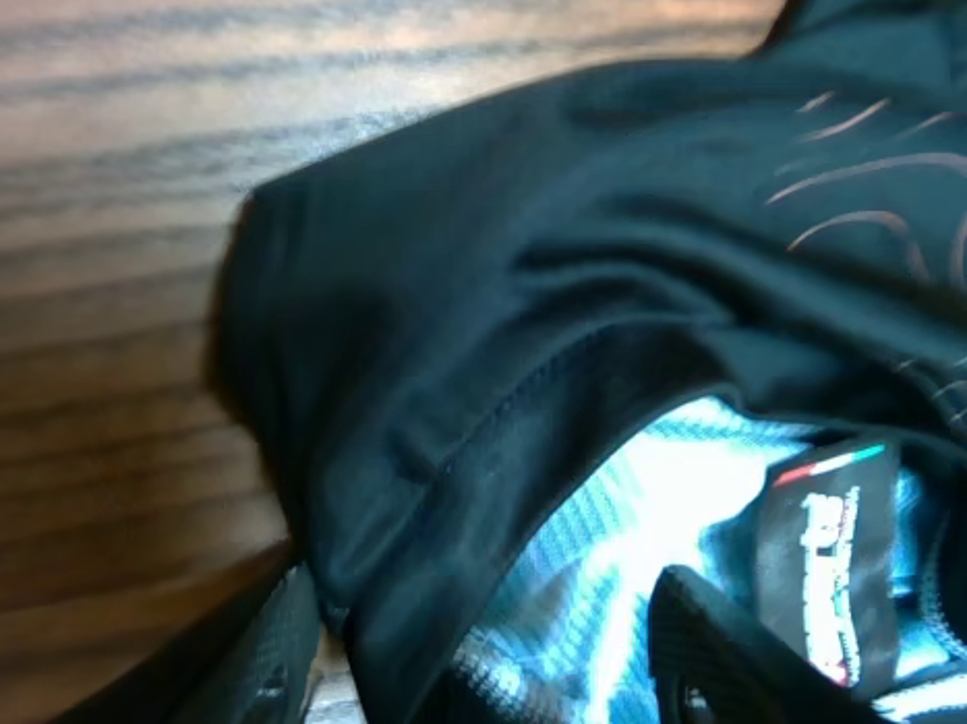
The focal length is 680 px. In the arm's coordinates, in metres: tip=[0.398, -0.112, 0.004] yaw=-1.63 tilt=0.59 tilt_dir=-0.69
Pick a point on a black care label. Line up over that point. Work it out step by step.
Black care label: at (825, 518)
Where the gripper would land: (479, 588)
Gap right in the picture ≈ 0.059 m
Gap up in the picture ≈ 0.006 m
Picture right, in the arm's axes = (cos(yaw), sin(yaw)) = (cos(-1.63), sin(-1.63)) = (-0.059, -0.998)
Picture up, in the arm's axes = (-sin(yaw), cos(yaw)) = (0.998, -0.059)
Move = gap right × picture right + gap up × picture up = 0.059 × (-0.059, -0.998) + 0.006 × (0.998, -0.059) = (0.003, -0.059) m
New position = tip + move = (0.398, -0.112) + (0.003, -0.059) = (0.401, -0.171) m
Distance to move = √(0.003² + (-0.059)²) = 0.059 m
Lined up to begin with (within 0.02 m)? 0.059 ≥ 0.02, so no
